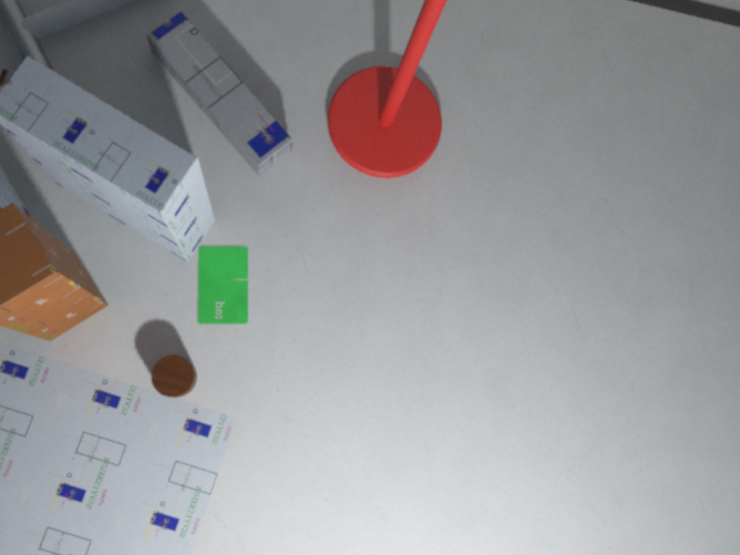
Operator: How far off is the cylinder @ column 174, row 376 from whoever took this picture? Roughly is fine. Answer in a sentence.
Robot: The cylinder @ column 174, row 376 lies at roughly 0.76 m from the camera.
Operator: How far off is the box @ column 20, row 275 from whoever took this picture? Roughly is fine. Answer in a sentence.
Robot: The box @ column 20, row 275 lies at roughly 0.60 m from the camera.
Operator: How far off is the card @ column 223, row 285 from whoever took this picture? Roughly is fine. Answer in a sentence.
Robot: The card @ column 223, row 285 lies at roughly 0.82 m from the camera.
